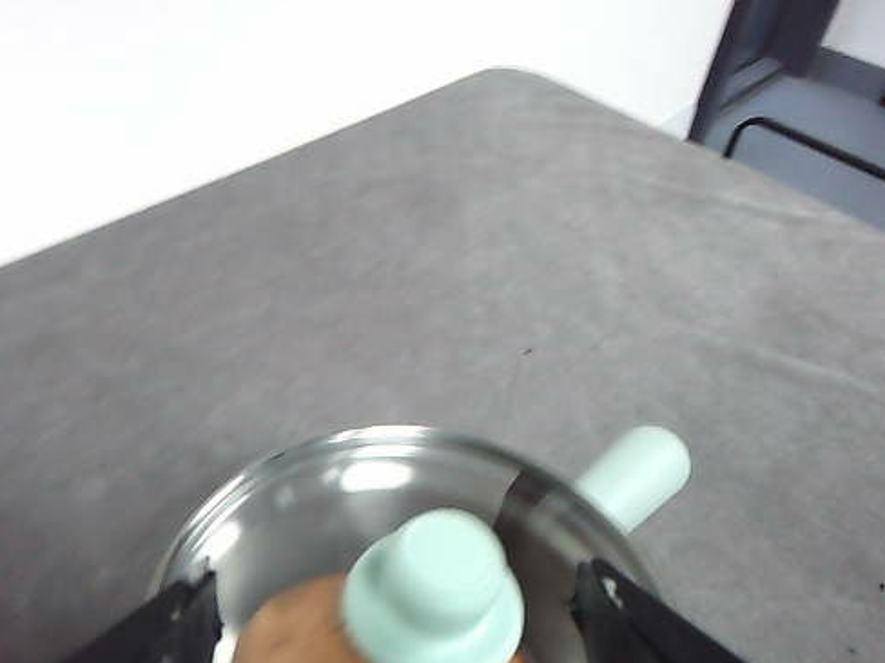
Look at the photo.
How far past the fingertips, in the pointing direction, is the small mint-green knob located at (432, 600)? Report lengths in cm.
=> 6.9 cm
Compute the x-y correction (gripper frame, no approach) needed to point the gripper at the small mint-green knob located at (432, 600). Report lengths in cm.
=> 0.7 cm right / 5.0 cm down
